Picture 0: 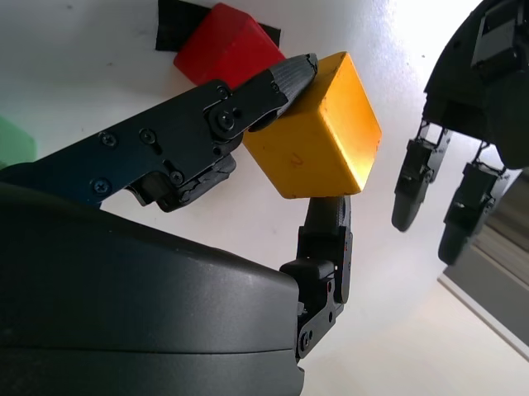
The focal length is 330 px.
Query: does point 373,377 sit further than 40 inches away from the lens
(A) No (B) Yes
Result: A
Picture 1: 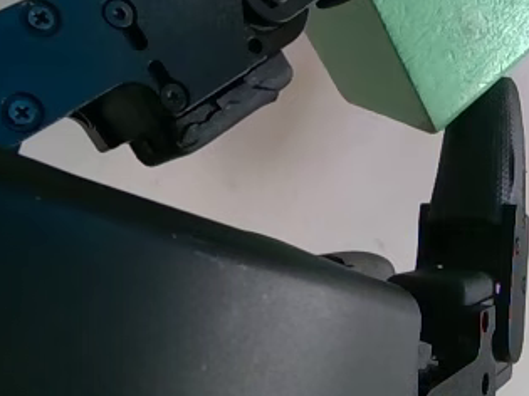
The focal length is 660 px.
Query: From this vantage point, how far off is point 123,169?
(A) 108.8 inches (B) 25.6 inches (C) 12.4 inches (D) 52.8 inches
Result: C
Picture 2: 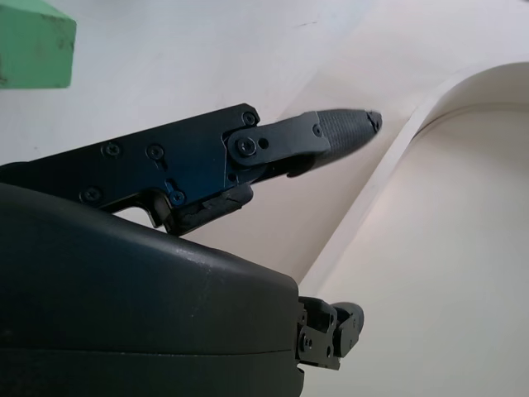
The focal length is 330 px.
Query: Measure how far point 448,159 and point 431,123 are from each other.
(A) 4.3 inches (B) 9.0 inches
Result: A
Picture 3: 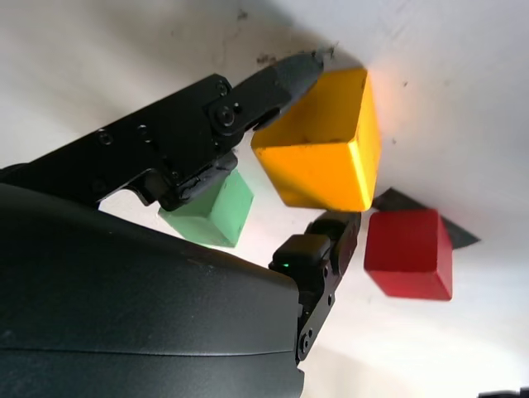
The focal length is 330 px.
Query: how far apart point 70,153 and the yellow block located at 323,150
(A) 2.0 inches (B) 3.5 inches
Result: B
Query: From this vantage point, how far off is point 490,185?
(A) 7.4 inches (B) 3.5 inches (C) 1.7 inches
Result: A
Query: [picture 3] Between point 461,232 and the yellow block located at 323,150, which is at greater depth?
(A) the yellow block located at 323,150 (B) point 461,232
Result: B
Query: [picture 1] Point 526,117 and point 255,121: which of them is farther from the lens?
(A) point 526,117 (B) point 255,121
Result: A
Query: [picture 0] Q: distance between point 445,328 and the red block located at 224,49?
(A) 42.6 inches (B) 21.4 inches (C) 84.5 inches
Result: A
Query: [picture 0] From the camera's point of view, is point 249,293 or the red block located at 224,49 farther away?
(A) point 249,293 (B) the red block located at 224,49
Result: B
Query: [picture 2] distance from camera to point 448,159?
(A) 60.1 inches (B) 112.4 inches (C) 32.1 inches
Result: C
